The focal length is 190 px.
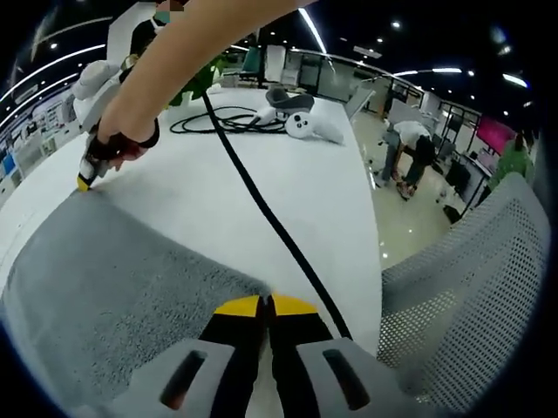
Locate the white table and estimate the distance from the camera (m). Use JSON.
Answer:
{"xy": [296, 192], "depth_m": 0.233}

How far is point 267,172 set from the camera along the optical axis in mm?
260

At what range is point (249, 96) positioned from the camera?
865 millimetres

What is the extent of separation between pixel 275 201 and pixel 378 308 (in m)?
0.158

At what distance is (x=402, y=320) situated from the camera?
0.106 meters

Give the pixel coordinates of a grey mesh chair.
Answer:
(471, 296)

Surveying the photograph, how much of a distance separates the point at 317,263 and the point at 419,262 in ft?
0.323

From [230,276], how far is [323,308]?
0.077m

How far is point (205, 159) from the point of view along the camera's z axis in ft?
0.896

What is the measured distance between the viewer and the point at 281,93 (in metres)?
0.554

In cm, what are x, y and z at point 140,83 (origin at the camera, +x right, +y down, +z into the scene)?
(-9.5, -9.2, 8.1)

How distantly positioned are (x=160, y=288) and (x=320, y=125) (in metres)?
0.405

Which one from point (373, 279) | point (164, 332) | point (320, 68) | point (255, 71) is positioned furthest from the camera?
point (320, 68)

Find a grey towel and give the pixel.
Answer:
[113,288]

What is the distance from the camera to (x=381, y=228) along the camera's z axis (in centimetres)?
154.8

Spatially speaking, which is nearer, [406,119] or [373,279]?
[373,279]

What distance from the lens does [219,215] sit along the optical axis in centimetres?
18.6

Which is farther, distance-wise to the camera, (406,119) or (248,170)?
(406,119)

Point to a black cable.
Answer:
(262, 205)

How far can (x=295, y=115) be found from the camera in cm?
38.1

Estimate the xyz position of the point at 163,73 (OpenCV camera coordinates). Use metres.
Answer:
(-0.073, -0.091, 0.079)
